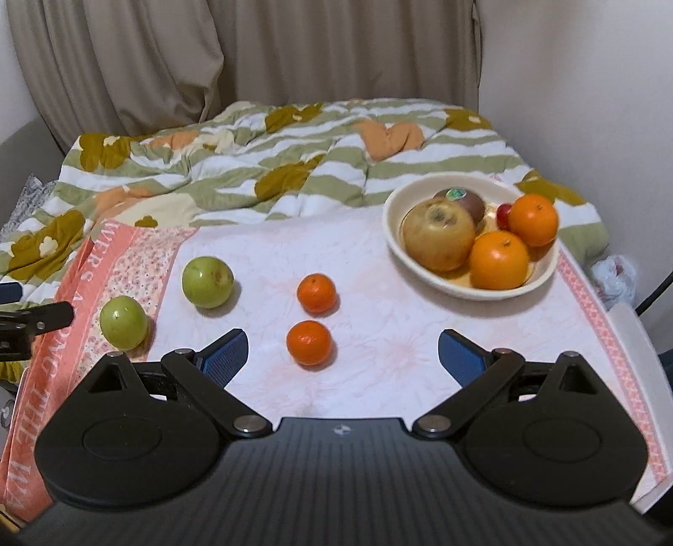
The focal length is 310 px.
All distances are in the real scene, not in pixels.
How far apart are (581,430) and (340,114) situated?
3.772 ft

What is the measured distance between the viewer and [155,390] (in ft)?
0.259

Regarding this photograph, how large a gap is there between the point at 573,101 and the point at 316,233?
0.880m

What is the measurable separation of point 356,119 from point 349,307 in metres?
0.858

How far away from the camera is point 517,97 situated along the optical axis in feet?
3.004

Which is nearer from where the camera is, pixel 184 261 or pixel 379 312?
pixel 379 312

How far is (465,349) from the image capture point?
10.8 centimetres

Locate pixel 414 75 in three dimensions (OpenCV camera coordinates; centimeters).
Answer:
(34.9, -86.5, 127.8)

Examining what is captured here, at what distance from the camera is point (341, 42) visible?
3.649 ft

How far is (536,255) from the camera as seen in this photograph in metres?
0.298

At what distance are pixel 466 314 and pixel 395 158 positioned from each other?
662 millimetres

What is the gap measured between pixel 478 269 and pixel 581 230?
15.92 inches

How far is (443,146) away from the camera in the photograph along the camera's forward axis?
0.856 metres

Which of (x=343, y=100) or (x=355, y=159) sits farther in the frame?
(x=343, y=100)

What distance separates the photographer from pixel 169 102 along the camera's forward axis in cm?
110.3

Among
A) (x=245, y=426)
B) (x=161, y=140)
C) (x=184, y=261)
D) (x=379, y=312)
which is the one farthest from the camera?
(x=161, y=140)

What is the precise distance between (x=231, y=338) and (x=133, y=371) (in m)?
0.047

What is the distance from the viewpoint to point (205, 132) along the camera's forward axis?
1019 millimetres

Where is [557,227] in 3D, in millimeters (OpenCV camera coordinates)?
(227, -32, 271)

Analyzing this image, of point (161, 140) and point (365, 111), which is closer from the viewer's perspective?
point (161, 140)

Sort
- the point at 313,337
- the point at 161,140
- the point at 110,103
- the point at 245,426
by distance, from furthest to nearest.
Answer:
the point at 110,103, the point at 161,140, the point at 313,337, the point at 245,426

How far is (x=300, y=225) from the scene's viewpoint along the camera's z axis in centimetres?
38.3

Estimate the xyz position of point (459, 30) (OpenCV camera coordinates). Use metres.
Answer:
(0.527, -1.009, 1.041)
